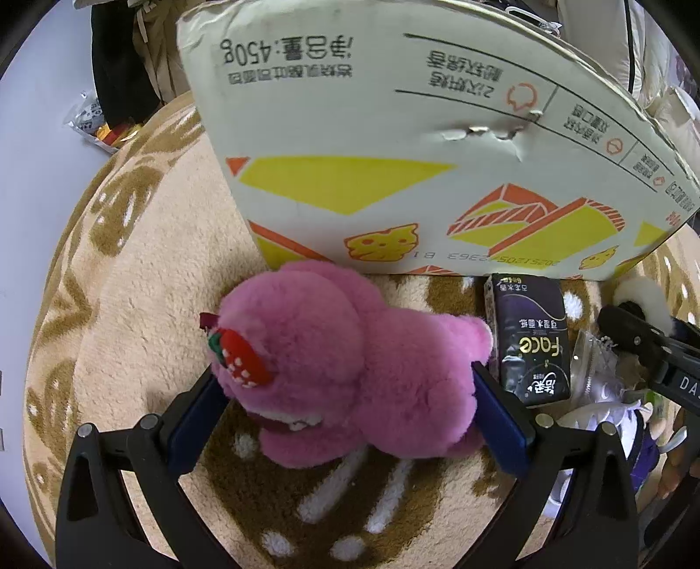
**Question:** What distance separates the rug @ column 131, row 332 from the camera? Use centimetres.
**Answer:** 11.6 cm

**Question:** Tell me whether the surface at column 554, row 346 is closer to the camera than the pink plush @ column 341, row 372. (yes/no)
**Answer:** no

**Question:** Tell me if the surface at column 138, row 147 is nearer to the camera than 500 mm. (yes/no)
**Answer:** yes

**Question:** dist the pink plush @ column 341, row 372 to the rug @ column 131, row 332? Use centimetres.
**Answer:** 12.7 cm

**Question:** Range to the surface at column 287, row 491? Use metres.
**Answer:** 0.091 m

